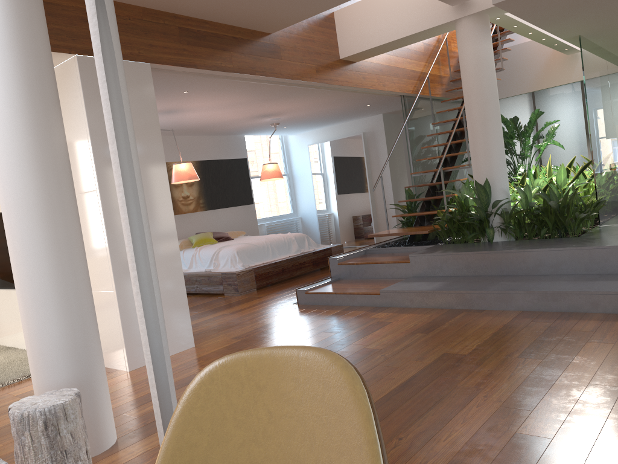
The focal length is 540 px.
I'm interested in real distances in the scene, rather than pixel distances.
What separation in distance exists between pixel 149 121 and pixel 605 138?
15.8 feet

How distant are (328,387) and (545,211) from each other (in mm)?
4417

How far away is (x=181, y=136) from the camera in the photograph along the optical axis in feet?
28.9

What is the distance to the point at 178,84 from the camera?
5.32 m

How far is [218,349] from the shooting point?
4.13m

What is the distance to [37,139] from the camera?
2.42 m

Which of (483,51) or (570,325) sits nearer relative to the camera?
(570,325)

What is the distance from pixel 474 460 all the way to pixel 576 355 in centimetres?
127

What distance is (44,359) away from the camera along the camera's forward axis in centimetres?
245

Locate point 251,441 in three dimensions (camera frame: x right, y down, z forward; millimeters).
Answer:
(-122, 449, 1147)

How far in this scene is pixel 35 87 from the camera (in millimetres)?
2429

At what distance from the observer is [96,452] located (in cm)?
254

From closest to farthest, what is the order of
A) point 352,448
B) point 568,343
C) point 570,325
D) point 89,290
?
point 352,448 → point 89,290 → point 568,343 → point 570,325

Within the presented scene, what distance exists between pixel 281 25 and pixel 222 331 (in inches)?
114

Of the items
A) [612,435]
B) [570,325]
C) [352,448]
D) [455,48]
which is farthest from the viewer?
[455,48]

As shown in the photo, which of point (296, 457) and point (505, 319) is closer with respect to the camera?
point (296, 457)

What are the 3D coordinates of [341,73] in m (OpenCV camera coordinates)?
(0.38, -1.82, 6.15)

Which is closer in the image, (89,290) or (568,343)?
(89,290)

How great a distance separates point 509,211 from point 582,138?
4291 millimetres

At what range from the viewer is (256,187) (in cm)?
1035

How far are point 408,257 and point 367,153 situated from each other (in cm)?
471

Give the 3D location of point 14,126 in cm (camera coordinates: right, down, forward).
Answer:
(-131, -47, 238)

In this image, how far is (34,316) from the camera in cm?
244
